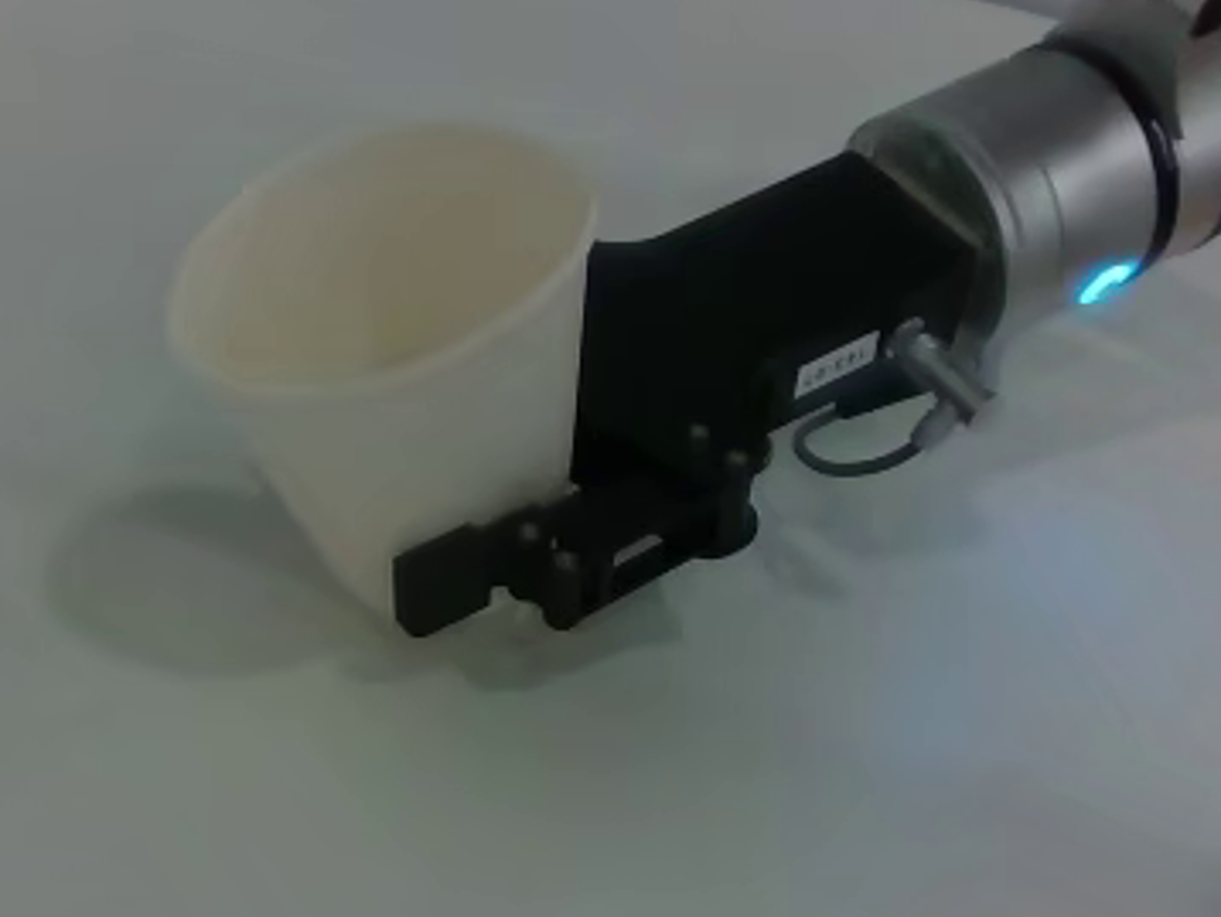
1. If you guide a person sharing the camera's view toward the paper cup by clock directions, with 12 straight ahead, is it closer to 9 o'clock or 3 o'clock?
9 o'clock
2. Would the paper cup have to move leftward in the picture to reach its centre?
No
